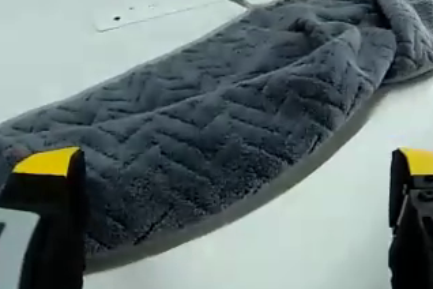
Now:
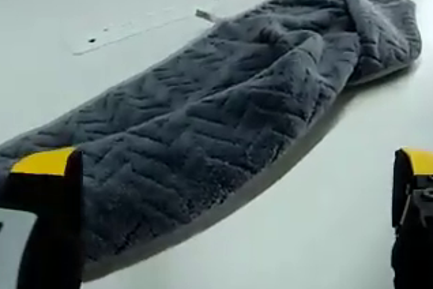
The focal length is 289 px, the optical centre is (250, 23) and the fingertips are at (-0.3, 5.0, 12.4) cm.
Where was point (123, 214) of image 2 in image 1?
[148, 201]
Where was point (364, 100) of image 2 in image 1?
[397, 98]
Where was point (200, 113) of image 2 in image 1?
[236, 98]
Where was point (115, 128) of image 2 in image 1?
[141, 108]
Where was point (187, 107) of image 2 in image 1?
[221, 90]
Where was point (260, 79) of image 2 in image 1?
[300, 66]
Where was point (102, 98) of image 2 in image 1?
[128, 76]
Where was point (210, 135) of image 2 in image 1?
[247, 121]
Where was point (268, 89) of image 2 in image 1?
[310, 77]
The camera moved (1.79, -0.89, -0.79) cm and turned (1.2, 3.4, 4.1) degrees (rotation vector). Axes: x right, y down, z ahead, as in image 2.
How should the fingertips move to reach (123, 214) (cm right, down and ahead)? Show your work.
Match in image 1: (148, 201)
Lens distortion: too large to triangulate
Estimated depth: about 11.7 cm
Right of the camera: about -6.7 cm
Down from the camera: about 10.1 cm
Offset = (right, down, depth) - fingertips = (-6.7, 10.1, 11.7) - (-0.3, 5.0, 12.4) = (-6.4, 5.1, -0.7) cm
Between the fingers? no
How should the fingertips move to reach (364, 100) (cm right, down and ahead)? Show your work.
Match in image 1: (397, 98)
Lens distortion: too large to triangulate
Estimated depth: about 24.9 cm
Right of the camera: about 10.7 cm
Down from the camera: about 7.2 cm
Offset = (right, down, depth) - fingertips = (10.7, 7.2, 24.9) - (-0.3, 5.0, 12.4) = (11.0, 2.2, 12.5) cm
Between the fingers? no
